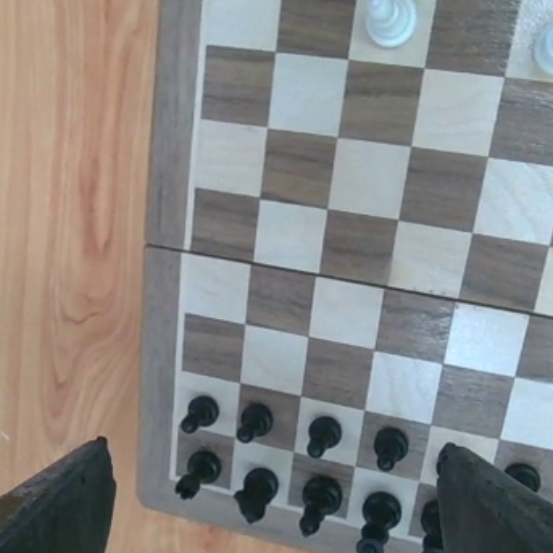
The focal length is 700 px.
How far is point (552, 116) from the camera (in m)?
0.26
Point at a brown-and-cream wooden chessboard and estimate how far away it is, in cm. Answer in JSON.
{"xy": [518, 263], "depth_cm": 28.4}
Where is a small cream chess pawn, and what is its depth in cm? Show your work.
Location: (390, 13)
Edge pixels: (365, 19), (416, 19)
Size in the image = 416 - 365 = 51 px
Actual size ~ 2.0 cm
Depth = focal length * actual size / size in the image = 700 * 2.0 / 51 = 27.5 cm
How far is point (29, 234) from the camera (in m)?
0.38
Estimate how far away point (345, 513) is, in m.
0.34
